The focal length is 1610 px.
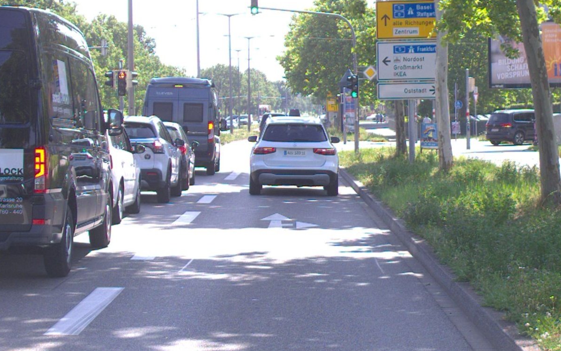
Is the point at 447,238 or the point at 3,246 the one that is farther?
the point at 447,238

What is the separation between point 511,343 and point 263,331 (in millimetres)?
2000

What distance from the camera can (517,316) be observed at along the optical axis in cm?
1154

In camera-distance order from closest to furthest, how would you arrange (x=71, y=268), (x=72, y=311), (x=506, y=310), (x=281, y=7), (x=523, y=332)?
(x=523, y=332) → (x=506, y=310) → (x=72, y=311) → (x=71, y=268) → (x=281, y=7)

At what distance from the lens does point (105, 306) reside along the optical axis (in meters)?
13.2

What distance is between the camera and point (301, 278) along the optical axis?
51.1 feet

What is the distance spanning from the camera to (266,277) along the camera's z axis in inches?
621

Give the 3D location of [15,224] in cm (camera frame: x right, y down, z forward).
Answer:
(-234, 43, 1426)

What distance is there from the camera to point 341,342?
11.2 m

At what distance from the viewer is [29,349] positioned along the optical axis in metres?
10.7

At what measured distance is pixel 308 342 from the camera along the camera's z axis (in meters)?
11.2

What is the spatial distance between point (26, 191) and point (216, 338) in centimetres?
358

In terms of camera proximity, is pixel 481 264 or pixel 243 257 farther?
pixel 243 257

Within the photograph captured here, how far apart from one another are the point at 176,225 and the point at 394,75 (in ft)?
83.2

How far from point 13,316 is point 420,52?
3569 cm

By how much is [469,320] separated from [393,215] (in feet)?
42.8

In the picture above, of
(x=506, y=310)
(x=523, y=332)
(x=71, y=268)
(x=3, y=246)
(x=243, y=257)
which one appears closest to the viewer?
(x=523, y=332)

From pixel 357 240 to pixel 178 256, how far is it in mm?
3445

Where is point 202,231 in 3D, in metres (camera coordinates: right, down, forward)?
(-1.05, 0.74, 21.57)

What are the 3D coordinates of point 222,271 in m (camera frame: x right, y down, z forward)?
(-0.59, 0.97, 16.29)

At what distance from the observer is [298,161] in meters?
32.0

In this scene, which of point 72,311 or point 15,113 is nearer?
point 72,311

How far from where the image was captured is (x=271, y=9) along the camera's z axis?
55.7 m
